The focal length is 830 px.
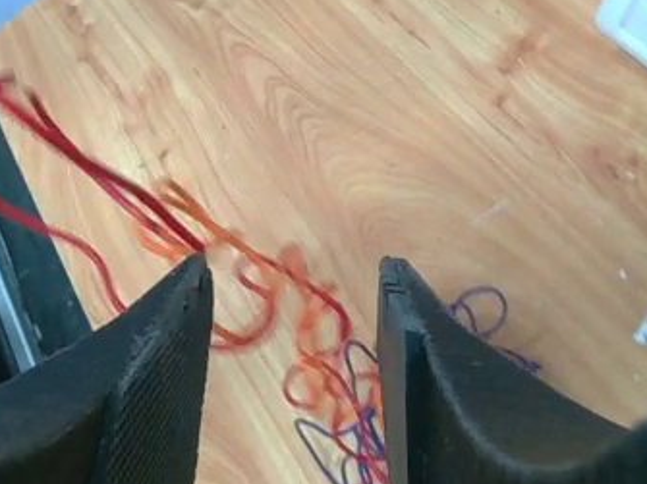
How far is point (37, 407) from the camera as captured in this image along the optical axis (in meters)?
0.082

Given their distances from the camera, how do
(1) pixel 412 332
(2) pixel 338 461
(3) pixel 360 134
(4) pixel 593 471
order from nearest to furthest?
1. (4) pixel 593 471
2. (1) pixel 412 332
3. (2) pixel 338 461
4. (3) pixel 360 134

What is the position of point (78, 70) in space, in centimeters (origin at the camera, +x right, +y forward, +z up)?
(-17.2, 57.7, 12.1)

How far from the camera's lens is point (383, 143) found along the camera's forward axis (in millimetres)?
458

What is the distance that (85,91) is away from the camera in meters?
0.566

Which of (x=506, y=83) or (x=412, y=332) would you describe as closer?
(x=412, y=332)

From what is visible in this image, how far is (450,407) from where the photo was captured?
3.22 inches

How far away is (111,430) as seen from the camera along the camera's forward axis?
0.080m

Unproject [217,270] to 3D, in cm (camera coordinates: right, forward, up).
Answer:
(-5.8, 46.4, -1.5)

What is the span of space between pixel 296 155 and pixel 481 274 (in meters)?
0.134

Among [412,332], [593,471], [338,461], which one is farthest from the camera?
[338,461]

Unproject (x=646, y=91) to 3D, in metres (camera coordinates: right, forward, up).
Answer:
(0.163, 0.411, 0.076)

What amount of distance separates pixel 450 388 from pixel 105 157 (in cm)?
47.6

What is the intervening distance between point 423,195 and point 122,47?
261 mm

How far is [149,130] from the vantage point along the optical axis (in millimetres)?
528

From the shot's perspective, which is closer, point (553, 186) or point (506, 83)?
point (553, 186)

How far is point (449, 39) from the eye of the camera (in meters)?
0.470

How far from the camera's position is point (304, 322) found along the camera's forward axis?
0.430 meters

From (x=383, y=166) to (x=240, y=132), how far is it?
99 millimetres

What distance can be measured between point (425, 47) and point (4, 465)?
0.443m

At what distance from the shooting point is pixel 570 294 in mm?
385

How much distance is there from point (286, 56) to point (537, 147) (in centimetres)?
17.3

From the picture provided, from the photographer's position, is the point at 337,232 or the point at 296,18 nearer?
the point at 337,232
